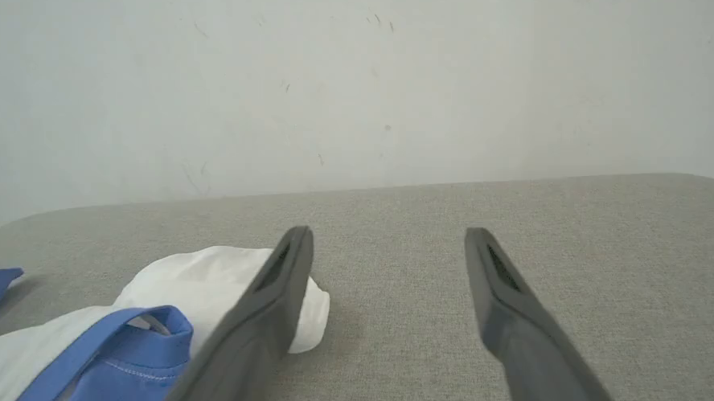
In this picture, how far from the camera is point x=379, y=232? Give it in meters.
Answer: 0.412
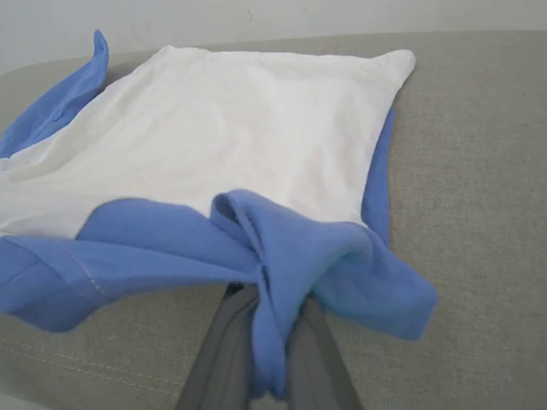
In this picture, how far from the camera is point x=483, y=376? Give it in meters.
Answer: 0.167
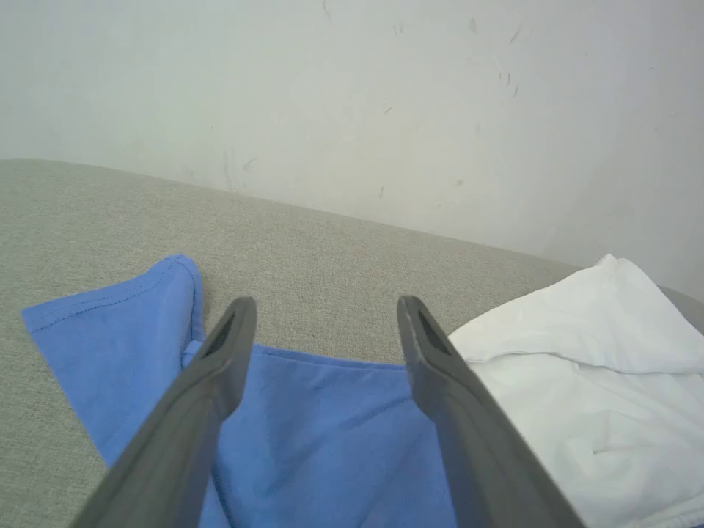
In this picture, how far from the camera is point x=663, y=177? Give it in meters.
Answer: 0.630
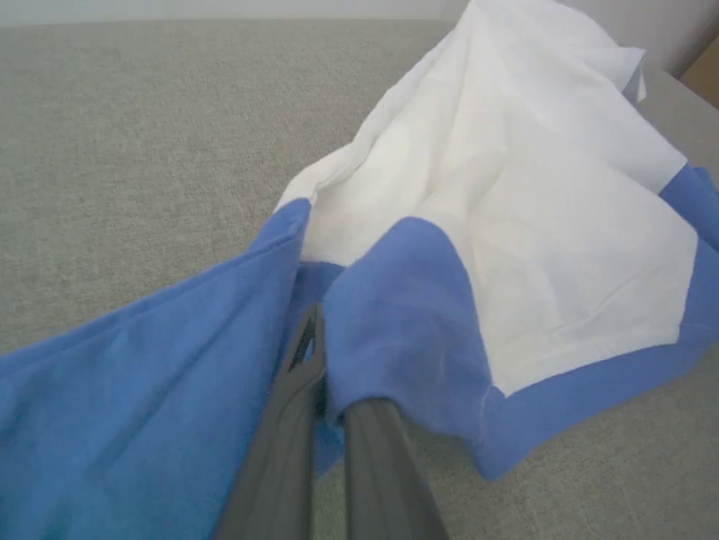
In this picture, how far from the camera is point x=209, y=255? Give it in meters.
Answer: 0.162
